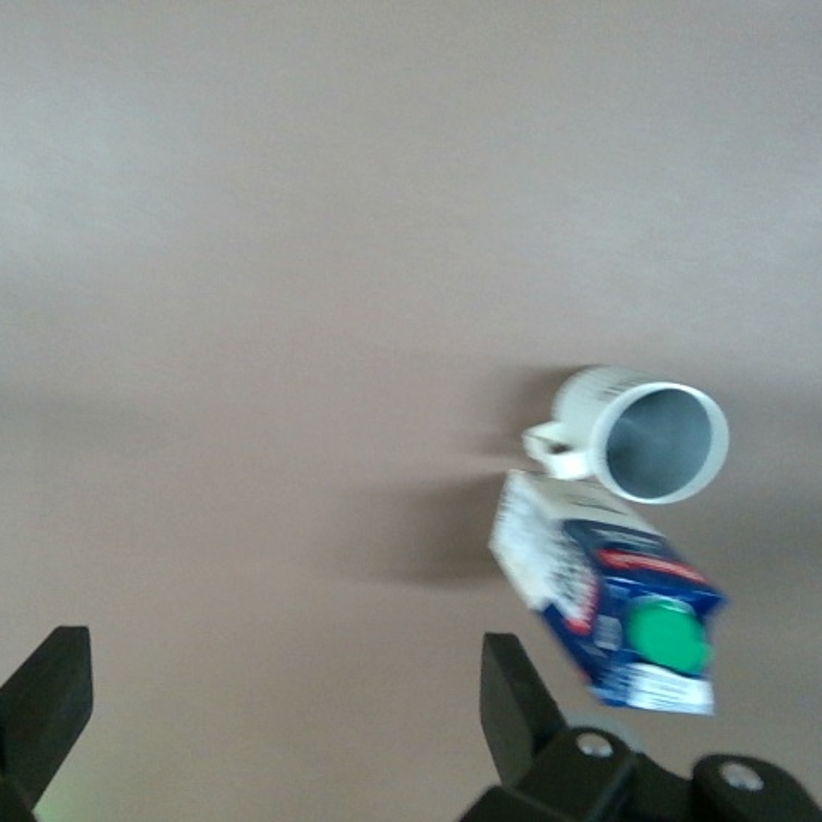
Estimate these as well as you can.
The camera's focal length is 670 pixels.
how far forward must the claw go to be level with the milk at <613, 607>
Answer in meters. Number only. 0.193
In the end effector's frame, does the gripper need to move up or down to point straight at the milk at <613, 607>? down
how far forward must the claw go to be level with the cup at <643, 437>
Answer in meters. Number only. 0.358
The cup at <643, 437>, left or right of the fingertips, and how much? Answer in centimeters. 25.6 right
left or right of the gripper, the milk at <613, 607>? right
